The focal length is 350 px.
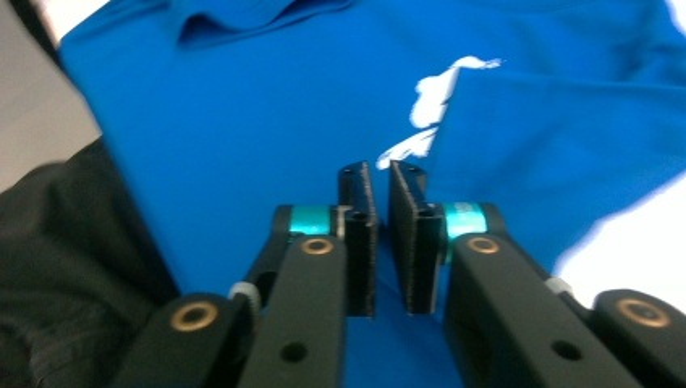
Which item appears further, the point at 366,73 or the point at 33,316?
the point at 33,316

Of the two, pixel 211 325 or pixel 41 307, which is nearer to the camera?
pixel 211 325

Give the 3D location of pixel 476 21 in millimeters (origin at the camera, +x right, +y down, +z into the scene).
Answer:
(71, -91, 184)

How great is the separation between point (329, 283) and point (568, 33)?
0.18m

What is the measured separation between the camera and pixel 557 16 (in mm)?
175

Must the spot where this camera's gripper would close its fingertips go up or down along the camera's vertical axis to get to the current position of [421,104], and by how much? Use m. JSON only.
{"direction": "up", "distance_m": 0.049}

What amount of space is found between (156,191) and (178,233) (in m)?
0.03

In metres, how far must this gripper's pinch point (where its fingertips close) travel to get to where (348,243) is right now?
0.03

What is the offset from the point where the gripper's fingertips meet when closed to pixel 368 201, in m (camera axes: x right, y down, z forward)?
(-0.002, -0.004, -0.018)

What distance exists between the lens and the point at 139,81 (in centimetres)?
20.8

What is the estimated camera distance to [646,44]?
0.15m

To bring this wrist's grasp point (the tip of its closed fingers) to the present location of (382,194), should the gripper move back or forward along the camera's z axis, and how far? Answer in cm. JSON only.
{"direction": "forward", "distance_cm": 3.6}

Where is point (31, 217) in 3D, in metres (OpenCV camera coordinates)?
(-0.247, 0.019, 0.277)

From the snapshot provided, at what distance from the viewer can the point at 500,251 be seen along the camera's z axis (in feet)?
0.23

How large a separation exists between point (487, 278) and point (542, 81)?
13.7 centimetres

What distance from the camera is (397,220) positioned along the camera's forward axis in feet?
0.33

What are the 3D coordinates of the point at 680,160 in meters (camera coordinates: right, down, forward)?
(0.128, -0.012, 0.133)

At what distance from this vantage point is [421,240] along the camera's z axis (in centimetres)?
8.6

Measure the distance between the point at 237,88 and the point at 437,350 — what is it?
16.1cm

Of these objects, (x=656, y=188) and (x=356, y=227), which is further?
(x=656, y=188)

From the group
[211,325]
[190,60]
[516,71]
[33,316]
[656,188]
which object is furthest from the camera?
[33,316]

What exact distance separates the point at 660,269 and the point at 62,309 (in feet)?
1.09

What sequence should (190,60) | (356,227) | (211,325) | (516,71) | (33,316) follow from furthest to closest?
(33,316) → (190,60) → (516,71) → (356,227) → (211,325)

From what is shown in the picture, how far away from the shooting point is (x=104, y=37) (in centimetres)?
23.1

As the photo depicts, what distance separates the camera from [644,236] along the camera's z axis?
125mm

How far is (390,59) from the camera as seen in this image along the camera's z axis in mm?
184

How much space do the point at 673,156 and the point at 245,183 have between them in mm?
176
